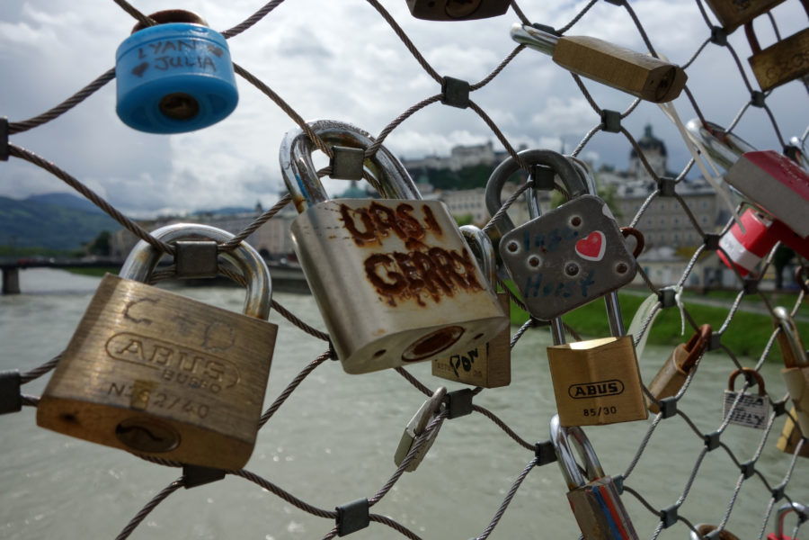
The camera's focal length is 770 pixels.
the silver padlock at 385,261 depth (from camera):
19 cm
the gold padlock at 166,364 range from camera:
16 cm
depth to the padlock shackle at 207,232:
20 cm
larger camera distance the spot at pixel 70,407 or the spot at pixel 593,378:
The spot at pixel 593,378
more distant of the square metal padlock at 568,256 / the spot at pixel 241,256:
The square metal padlock at 568,256
distance from camera to the spot at pixel 351,226:
19 cm
the padlock shackle at 207,232 ↔ the silver padlock at 385,261 distance:
5 cm
